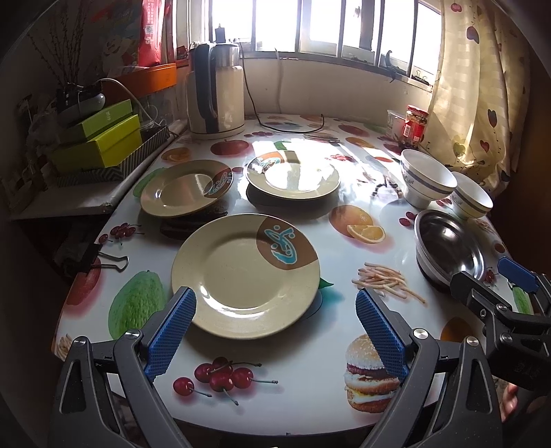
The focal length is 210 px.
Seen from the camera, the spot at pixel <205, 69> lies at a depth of 29.8cm.
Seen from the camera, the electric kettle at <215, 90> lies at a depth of 37.8cm.
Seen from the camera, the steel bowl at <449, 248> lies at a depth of 22.8cm.
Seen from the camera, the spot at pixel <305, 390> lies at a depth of 13.4cm.
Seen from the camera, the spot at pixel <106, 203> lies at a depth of 29.8cm.
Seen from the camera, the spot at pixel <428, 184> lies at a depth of 24.4cm.
